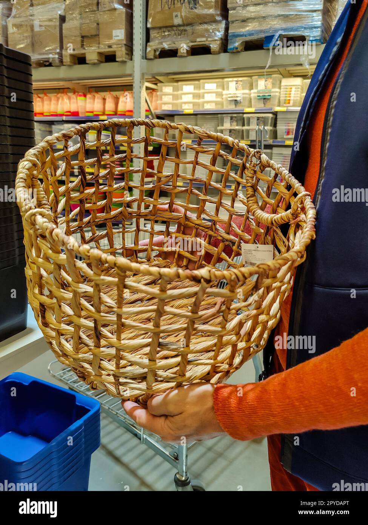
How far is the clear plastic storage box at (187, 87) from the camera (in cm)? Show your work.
Edge pixels: (178, 88), (199, 85)
Physical span ≈ 16.0 cm
Span in the image = √((199 - 178)² + (88 - 85)²) = 21 px
Focal length ≈ 360 px
Distance = focal length × physical span / span in the image = 360 × 16.0 / 21 = 274.3 cm
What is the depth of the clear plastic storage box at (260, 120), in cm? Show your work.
Edge pixels: (243, 121), (276, 119)
Physical span ≈ 23.2 cm
Span in the image = √((276 - 243)² + (121 - 119)²) = 33 px
Distance = focal length × physical span / span in the image = 360 × 23.2 / 33 = 253.1 cm
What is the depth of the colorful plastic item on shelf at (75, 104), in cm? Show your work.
Edge pixels: (74, 92), (74, 116)
Physical span ≈ 21.1 cm
Span in the image = 116 - 92 = 24 px
Distance = focal length × physical span / span in the image = 360 × 21.1 / 24 = 316.5 cm
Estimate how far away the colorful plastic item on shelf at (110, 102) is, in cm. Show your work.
Edge pixels: (110, 92), (110, 116)
Physical span ≈ 20.1 cm
Span in the image = 116 - 92 = 24 px
Distance = focal length × physical span / span in the image = 360 × 20.1 / 24 = 301.5 cm
